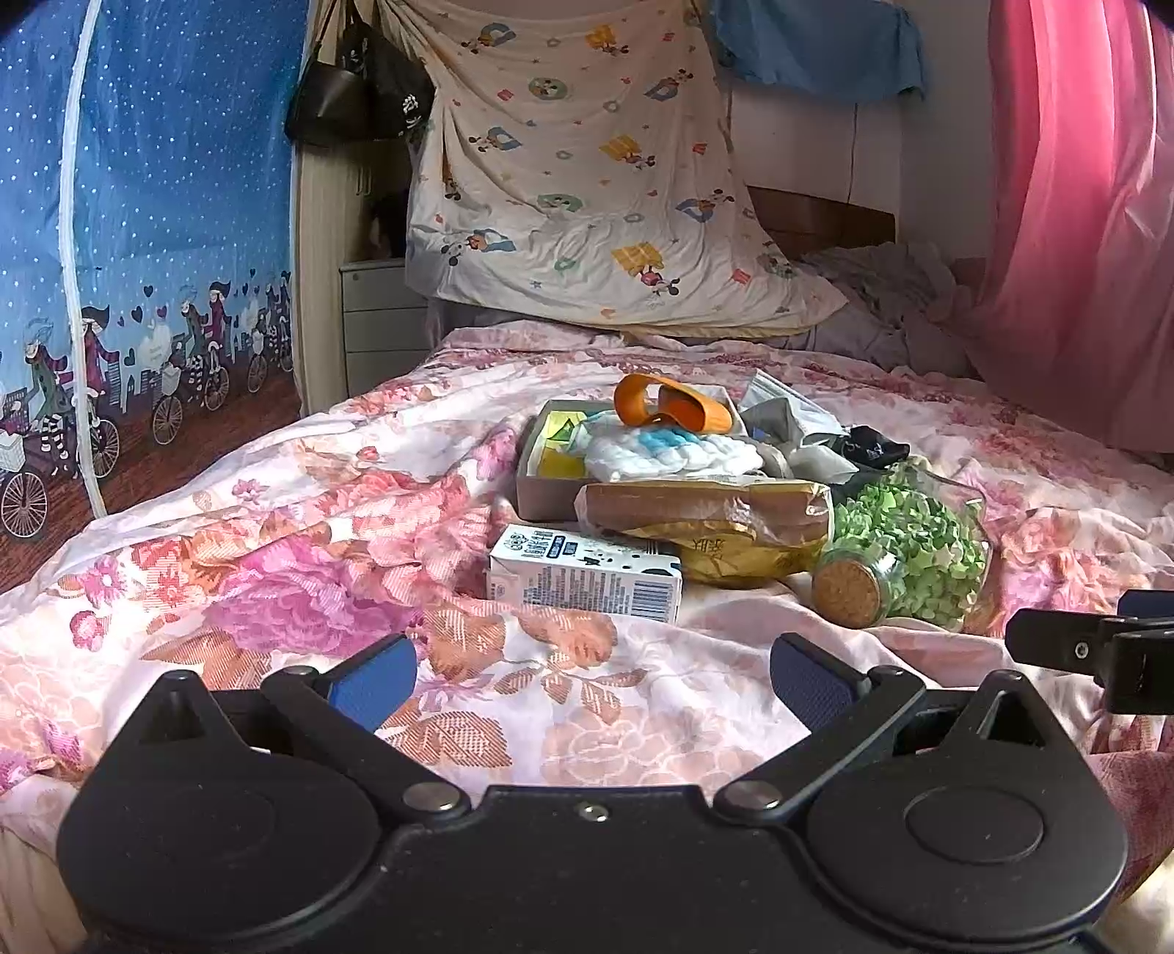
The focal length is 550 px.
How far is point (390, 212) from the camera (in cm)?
160.2
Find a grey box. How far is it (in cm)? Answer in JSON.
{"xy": [547, 492], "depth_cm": 43.2}
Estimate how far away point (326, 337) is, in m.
1.515
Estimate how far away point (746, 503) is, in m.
0.333
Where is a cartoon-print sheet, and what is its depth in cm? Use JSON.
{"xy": [588, 184], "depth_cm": 144.5}
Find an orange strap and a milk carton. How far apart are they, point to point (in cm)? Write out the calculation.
Orange strap: at (672, 404), depth ≈ 43.5 cm
Milk carton: at (584, 577), depth ≈ 31.4 cm
Difference across the image ≈ 14.0 cm
Depth difference = 43.5 - 31.4 = 12.1 cm
Distance = sqrt(difference across the image^2 + depth difference^2) = sqrt(14.0^2 + 12.1^2) = 18.5 cm
